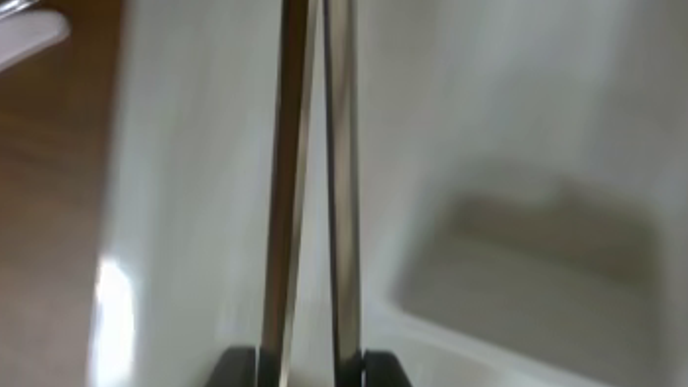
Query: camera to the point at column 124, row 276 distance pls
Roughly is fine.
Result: Approx. 220 mm.
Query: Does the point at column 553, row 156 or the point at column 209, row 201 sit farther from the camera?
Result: The point at column 209, row 201.
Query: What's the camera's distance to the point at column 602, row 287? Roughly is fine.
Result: Approx. 208 mm.
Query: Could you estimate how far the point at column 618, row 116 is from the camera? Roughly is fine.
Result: Approx. 198 mm.
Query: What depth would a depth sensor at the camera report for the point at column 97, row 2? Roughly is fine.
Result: Approx. 252 mm.
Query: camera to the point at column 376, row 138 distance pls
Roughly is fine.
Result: Approx. 221 mm.
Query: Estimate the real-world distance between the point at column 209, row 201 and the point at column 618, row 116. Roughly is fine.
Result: Approx. 142 mm.
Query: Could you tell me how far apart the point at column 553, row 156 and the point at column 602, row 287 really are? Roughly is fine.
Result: Approx. 44 mm.
